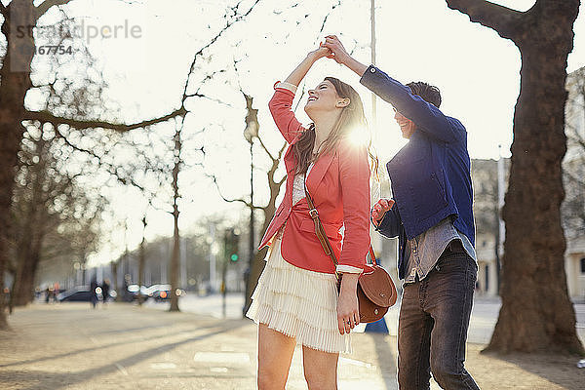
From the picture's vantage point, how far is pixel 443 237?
3424 mm

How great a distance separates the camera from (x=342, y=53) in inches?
133

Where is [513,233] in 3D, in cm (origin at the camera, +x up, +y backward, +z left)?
(-50, -938, -288)

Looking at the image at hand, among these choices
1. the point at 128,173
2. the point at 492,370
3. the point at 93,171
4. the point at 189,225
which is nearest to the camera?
the point at 492,370

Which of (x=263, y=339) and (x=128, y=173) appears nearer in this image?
(x=263, y=339)

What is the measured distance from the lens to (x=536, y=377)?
24.1 feet

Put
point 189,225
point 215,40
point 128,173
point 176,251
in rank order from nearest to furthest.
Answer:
point 215,40
point 128,173
point 176,251
point 189,225

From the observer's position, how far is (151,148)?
67.9ft

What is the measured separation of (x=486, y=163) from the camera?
154 ft

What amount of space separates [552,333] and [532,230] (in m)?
1.31

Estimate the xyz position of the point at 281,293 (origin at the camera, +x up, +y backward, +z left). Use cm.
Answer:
(-44, -319, 5)

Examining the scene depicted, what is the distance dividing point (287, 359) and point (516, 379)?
4761 millimetres

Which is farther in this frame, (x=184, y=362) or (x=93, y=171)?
(x=93, y=171)

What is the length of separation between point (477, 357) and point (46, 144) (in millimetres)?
20861

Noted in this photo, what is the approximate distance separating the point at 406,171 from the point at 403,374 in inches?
40.7

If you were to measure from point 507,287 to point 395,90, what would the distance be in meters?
6.56

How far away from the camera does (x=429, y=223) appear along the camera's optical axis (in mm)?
3469

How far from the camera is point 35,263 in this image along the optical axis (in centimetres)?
4312

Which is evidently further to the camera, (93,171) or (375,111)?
(93,171)

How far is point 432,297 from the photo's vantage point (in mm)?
3434

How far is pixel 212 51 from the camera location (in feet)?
44.1

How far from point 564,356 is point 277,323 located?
21.9ft

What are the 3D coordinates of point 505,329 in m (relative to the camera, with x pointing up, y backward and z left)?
(-1.73, -9.27, -2.75)
